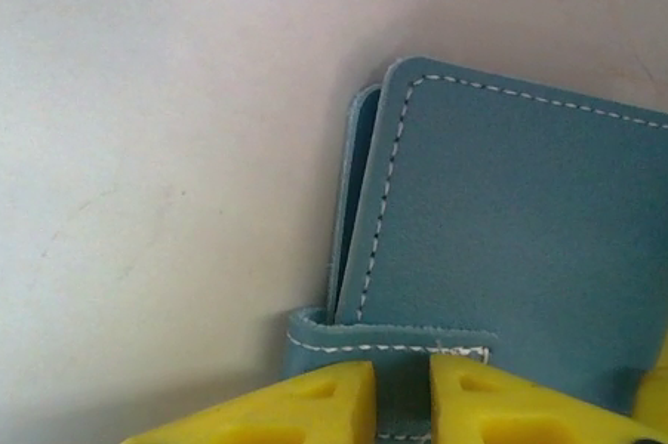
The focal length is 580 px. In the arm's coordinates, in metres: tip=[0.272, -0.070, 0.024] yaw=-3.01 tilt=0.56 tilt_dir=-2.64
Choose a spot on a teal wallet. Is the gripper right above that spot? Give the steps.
Teal wallet: pixel (532, 243)
Going straight down, the gripper lands at: (394, 384)
Gap right in the picture ≈ 0.023 m
Gap up in the picture ≈ 0.021 m
Picture right, in the arm's axes = (cos(yaw), sin(yaw)) = (cos(-3.01), sin(-3.01)) = (-0.991, -0.131)
Picture up, in the arm's axes = (-sin(yaw), cos(yaw)) = (0.131, -0.991)
Move = gap right · picture right + gap up · picture up = 0.023 · (-0.991, -0.131) + 0.021 · (0.131, -0.991) = (-0.020, -0.024) m
Target = tip + move = (0.272, -0.070) + (-0.020, -0.024) = (0.252, -0.094) m
Length of the move = √((-0.020)² + (-0.024)²) = 0.031 m
Lined up (within 0.02 m)? 0.031 ≥ 0.02, so no
